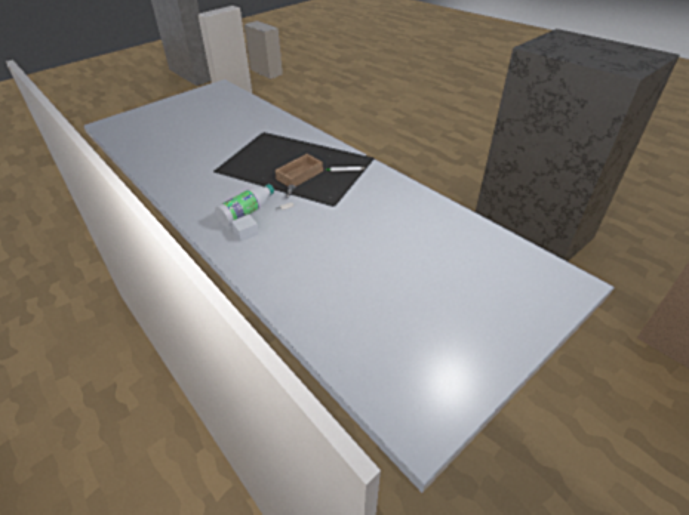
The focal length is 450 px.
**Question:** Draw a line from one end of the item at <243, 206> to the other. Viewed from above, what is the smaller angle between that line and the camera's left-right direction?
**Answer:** 47 degrees

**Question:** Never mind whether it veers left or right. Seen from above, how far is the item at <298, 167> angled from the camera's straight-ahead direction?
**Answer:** 45 degrees

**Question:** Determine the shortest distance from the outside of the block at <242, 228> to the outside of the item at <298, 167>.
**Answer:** 7 inches

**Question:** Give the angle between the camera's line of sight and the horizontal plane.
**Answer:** 44 degrees

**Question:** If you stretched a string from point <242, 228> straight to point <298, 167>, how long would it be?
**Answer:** 13 inches

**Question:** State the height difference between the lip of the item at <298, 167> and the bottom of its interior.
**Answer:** 1 inch

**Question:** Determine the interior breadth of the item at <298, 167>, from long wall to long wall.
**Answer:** 2 inches

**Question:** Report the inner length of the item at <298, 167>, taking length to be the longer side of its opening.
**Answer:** 4 inches

